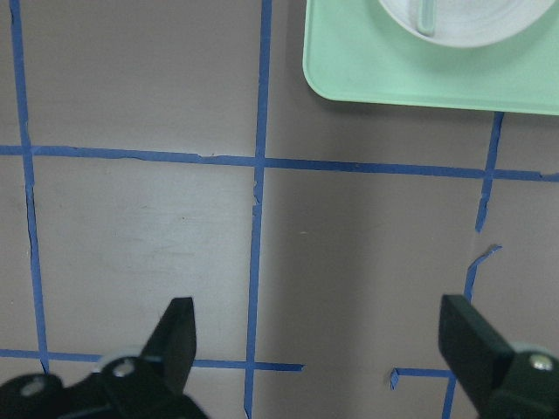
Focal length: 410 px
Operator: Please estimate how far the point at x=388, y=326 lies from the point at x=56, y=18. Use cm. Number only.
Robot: 46.6
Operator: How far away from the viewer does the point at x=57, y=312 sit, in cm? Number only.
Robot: 45.6
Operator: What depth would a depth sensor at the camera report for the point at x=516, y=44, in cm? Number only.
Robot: 39.5
